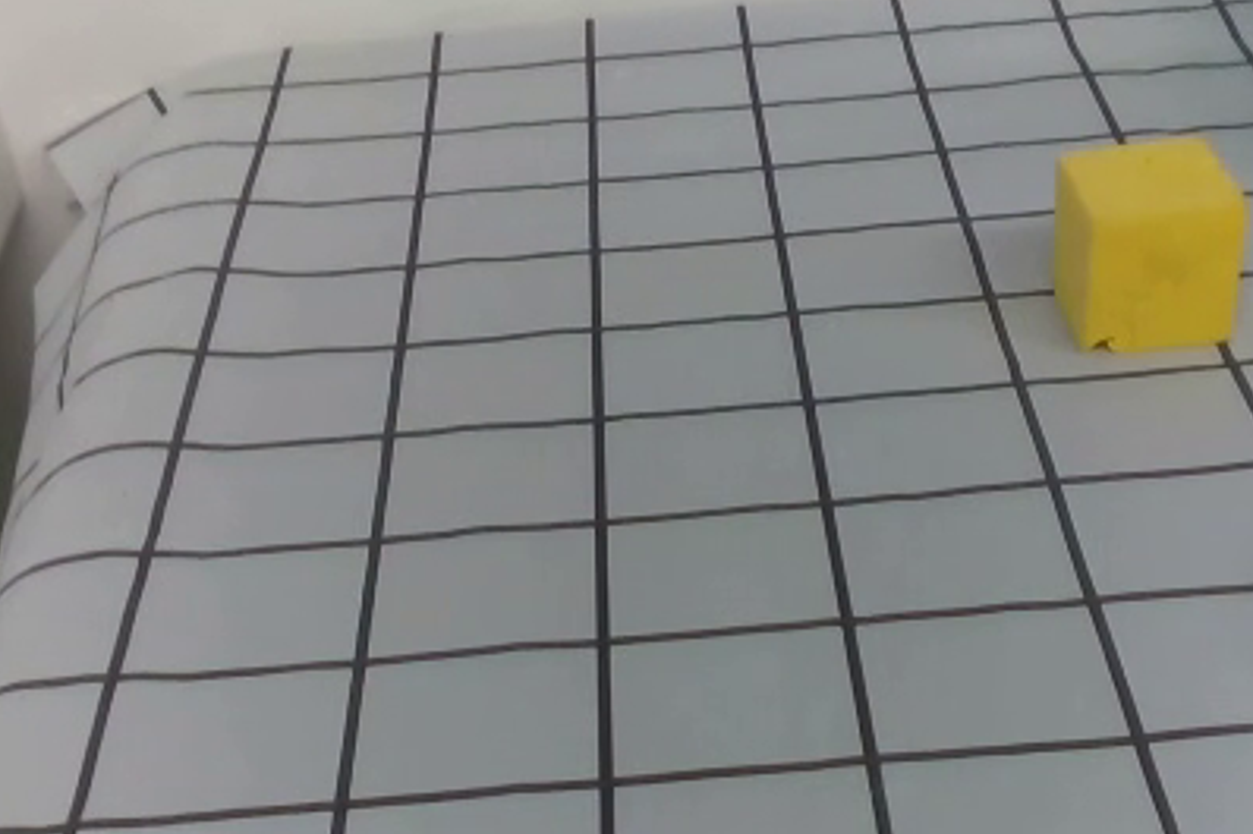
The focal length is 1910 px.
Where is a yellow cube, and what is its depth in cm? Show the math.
Position in the image: (1153, 212)
Edges: (1150, 143), (1150, 347)
Apparent size = 347 - 143 = 204 px
True size ≈ 4.9 cm
Distance = focal length × true size / apparent size = 1910 × 4.9 / 204 = 45.9 cm
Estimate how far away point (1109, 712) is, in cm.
36.1
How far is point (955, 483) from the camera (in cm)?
42.3
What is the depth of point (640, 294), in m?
0.498
